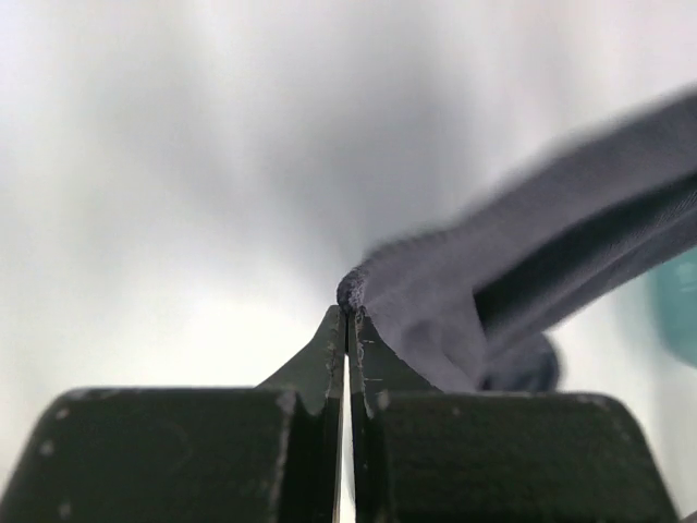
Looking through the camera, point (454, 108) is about 38.4 cm away.
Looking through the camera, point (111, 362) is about 29.4 cm away.
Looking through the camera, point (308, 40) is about 33.5 cm away.
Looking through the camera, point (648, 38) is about 46.9 cm away.
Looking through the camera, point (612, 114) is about 45.4 cm away.
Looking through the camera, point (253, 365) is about 32.8 cm away.
